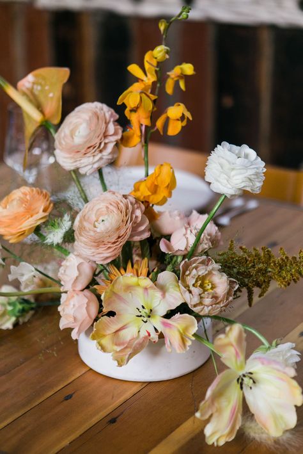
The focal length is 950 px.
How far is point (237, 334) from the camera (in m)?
1.058
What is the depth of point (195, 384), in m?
1.254
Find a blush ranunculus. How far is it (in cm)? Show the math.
Location: (109, 226)
Edge pixels: (75, 250), (141, 203)
Span in pixels = √((141 − 75)² + (250 − 203)²) = 81 px
True span ≈ 9.9 cm
Distance from the camera = focal length × true span ÷ span in pixels = 950 × 9.9 ÷ 81 = 116.1 cm
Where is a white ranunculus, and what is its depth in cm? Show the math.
Location: (234, 170)
Edge pixels: (206, 165), (263, 175)
Span in pixels = √((263 − 206)² + (175 − 165)²) = 58 px
True span ≈ 6.9 cm
Distance from the camera = focal length × true span ÷ span in pixels = 950 × 6.9 ÷ 58 = 113.0 cm
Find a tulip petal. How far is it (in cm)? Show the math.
Location: (222, 408)
Edge pixels: (216, 445), (227, 369)
Span in pixels = √((227 − 216)² + (445 − 369)²) = 77 px
True span ≈ 8.7 cm
Distance from the camera = focal length × true span ÷ span in pixels = 950 × 8.7 ÷ 77 = 107.3 cm
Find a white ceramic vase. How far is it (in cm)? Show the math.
Location: (147, 358)
Edge pixels: (83, 361), (208, 356)
Span in pixels = √((208 − 83)² + (361 − 356)²) = 125 px
True span ≈ 16.5 cm
Distance from the camera = focal length × true span ÷ span in pixels = 950 × 16.5 ÷ 125 = 125.4 cm
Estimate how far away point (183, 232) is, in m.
1.211
